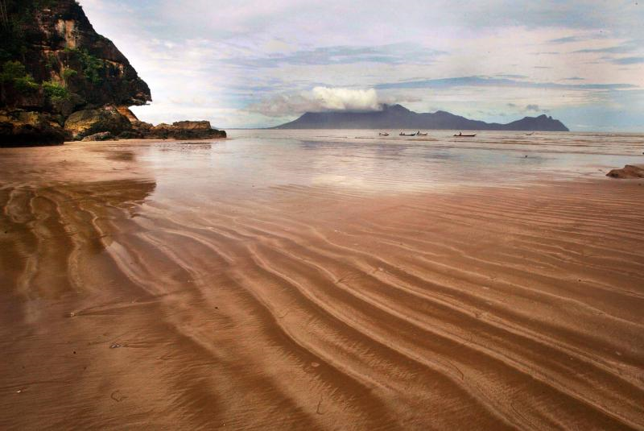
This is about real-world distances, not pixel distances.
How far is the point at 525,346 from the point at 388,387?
3.07ft

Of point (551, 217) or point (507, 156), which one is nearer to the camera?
point (551, 217)

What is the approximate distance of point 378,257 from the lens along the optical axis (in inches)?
138

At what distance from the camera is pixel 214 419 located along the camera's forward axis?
1.49 m

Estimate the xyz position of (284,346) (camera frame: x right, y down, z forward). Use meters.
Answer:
(-0.22, 0.76, 2.02)

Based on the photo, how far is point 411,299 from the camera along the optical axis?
8.55 feet

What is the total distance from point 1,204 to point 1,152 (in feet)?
52.9

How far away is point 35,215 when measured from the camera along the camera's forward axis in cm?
512

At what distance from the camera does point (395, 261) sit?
3.39 m

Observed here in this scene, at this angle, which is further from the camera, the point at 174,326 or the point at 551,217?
the point at 551,217

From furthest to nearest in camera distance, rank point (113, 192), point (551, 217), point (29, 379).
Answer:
point (113, 192) > point (551, 217) > point (29, 379)

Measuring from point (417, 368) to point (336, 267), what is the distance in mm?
1512

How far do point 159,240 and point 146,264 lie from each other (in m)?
0.77

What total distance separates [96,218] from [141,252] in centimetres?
198

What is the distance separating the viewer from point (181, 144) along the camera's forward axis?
101 feet

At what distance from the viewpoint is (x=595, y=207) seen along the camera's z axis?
5.96 m

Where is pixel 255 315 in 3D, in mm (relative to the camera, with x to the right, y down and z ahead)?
(-459, 689, 2385)

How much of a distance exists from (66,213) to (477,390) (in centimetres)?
595

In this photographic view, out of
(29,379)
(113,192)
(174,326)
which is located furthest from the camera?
(113,192)

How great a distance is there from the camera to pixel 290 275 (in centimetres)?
307

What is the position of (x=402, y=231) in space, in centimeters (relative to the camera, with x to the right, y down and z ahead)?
(102, 21, 442)

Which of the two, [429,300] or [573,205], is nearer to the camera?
[429,300]

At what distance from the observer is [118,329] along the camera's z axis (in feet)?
7.15
